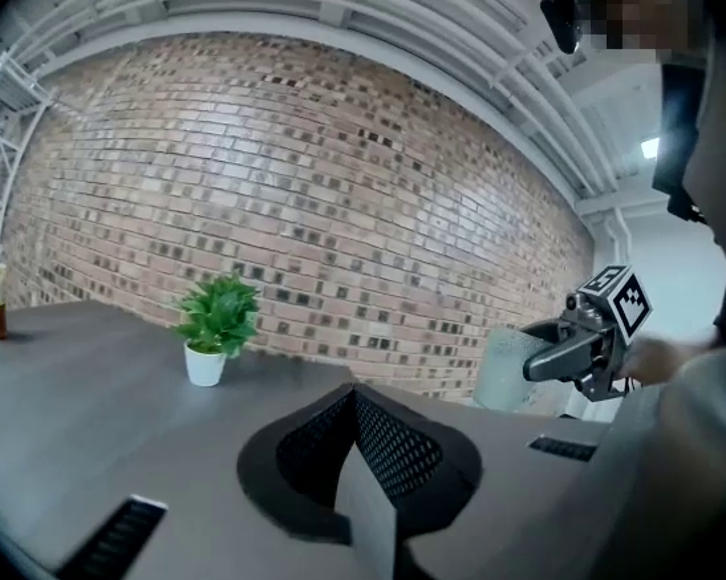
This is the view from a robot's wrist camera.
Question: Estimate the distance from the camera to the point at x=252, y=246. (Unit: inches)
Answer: I'd say 26 in.

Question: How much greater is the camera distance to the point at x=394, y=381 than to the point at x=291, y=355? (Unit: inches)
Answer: 5 in.

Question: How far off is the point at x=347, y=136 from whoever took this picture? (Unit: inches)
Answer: Its depth is about 29 in.

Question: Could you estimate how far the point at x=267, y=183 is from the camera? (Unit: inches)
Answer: The depth is 26 in.

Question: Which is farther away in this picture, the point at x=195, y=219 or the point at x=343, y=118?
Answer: The point at x=343, y=118 is further.

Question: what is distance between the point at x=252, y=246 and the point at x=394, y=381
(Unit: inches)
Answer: It comes to 33 in.

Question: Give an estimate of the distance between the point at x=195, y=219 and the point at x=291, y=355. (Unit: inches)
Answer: They're about 25 in apart.

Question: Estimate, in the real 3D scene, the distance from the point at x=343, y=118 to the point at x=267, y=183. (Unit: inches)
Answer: Around 18 in.

